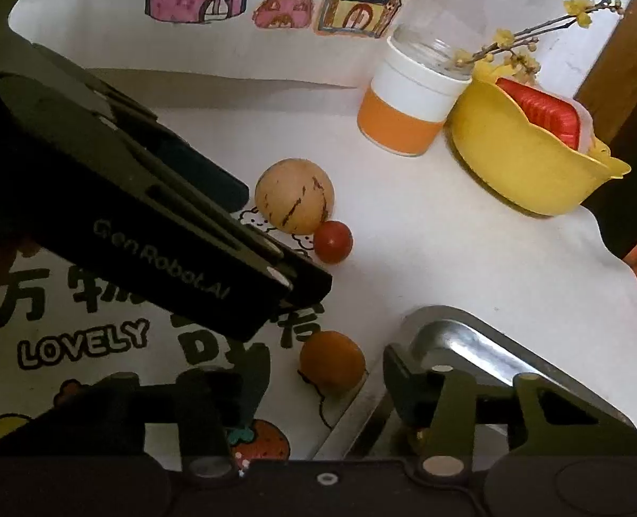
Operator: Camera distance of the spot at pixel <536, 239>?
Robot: That's 35 cm.
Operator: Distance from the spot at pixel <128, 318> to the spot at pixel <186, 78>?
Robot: Around 20 cm, point to point.
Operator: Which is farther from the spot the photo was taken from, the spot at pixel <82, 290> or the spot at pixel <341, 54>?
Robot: That's the spot at pixel <341, 54>.
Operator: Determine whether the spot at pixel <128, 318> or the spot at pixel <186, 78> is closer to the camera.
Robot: The spot at pixel <128, 318> is closest.
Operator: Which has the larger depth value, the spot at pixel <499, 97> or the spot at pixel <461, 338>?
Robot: The spot at pixel <499, 97>, I'd say.
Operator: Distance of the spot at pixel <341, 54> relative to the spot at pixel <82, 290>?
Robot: 28 cm
